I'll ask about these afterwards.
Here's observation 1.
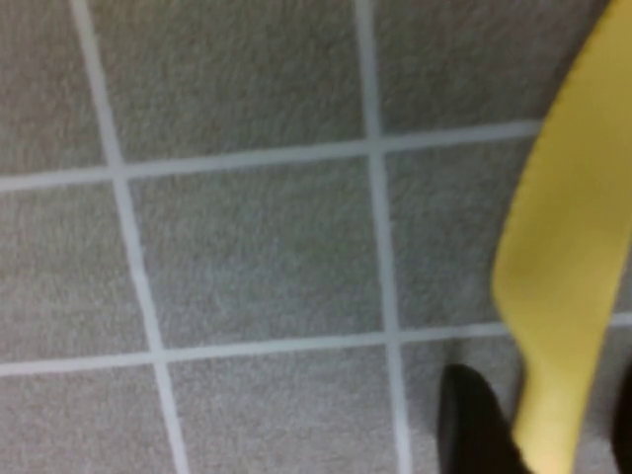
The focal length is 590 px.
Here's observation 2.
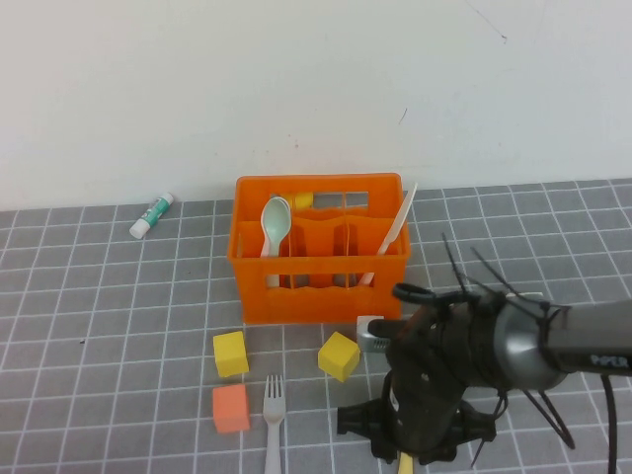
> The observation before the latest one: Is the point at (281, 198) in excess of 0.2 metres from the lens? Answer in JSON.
{"answer": false}
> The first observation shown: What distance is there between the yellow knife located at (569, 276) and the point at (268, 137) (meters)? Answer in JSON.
{"answer_m": 0.067}
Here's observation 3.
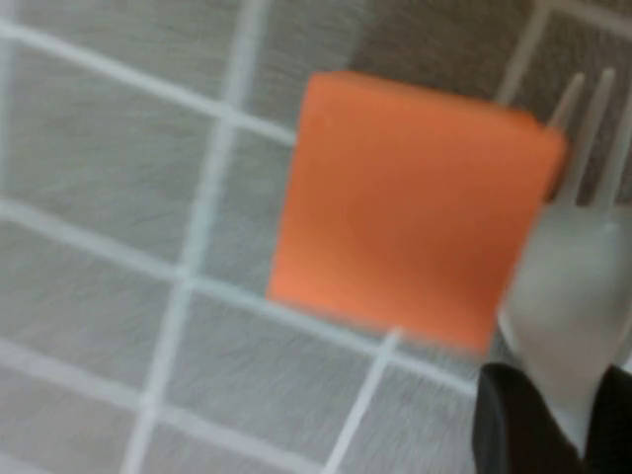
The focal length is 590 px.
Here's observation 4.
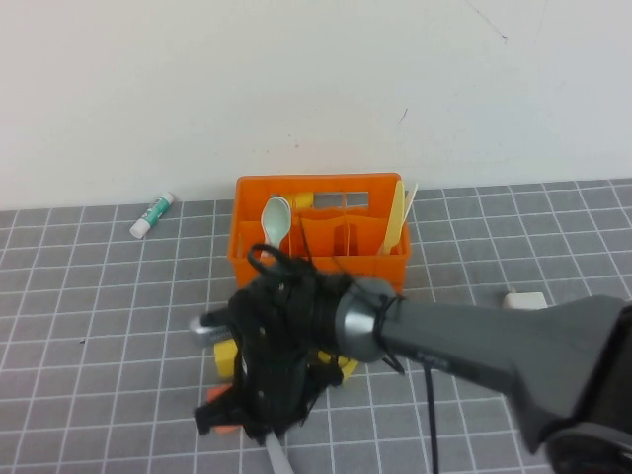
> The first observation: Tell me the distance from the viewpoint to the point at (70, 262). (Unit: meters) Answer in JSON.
{"answer_m": 0.128}
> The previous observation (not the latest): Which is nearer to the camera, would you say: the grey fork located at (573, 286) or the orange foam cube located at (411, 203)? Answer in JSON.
{"answer": "orange foam cube"}
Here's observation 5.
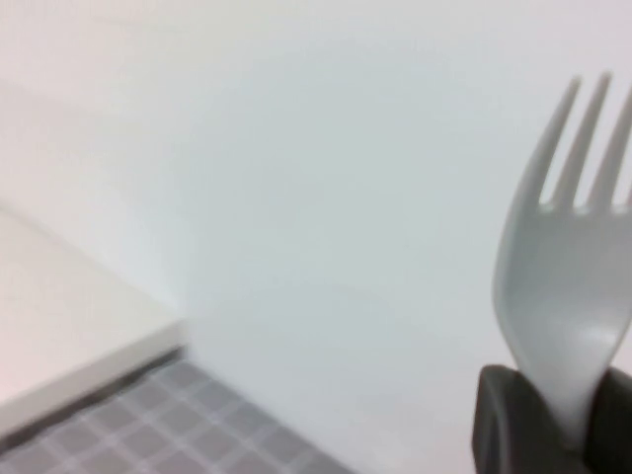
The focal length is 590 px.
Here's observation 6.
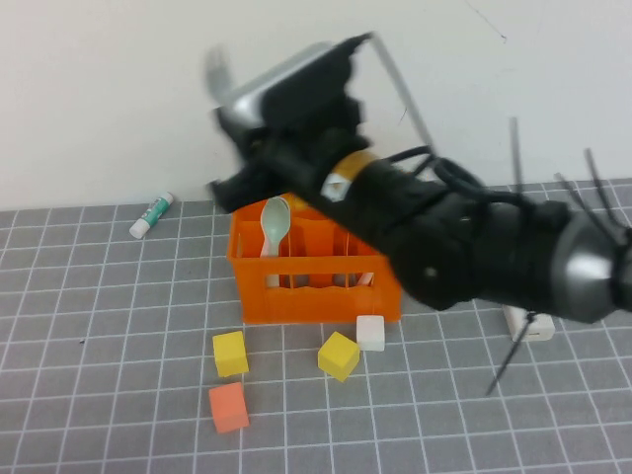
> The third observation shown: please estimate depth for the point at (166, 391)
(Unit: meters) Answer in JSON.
{"answer_m": 0.165}
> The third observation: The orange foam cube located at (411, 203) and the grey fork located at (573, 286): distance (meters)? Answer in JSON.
{"answer_m": 0.049}
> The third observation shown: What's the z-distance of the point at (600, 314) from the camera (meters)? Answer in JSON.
{"answer_m": 0.130}
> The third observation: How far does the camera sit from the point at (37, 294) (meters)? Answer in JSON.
{"answer_m": 0.159}
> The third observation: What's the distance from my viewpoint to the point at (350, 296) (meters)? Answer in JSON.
{"answer_m": 0.112}
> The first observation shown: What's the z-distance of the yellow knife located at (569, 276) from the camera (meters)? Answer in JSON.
{"answer_m": 0.121}
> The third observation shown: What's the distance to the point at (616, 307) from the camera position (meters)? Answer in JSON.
{"answer_m": 0.129}
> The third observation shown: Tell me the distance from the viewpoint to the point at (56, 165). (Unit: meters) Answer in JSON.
{"answer_m": 0.146}
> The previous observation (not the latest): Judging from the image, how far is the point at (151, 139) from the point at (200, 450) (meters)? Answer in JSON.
{"answer_m": 0.247}
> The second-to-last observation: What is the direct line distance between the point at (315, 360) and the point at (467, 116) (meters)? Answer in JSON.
{"answer_m": 0.227}
